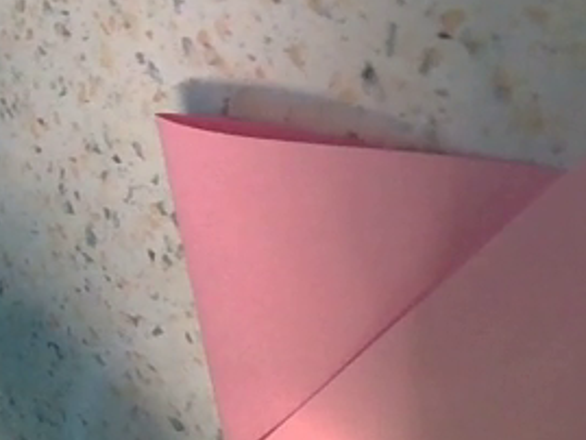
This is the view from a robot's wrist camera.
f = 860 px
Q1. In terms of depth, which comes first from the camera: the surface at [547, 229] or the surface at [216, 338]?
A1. surface at [547, 229]

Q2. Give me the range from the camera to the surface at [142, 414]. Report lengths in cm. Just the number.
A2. 15.9

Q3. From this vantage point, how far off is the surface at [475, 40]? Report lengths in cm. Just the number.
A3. 8.0

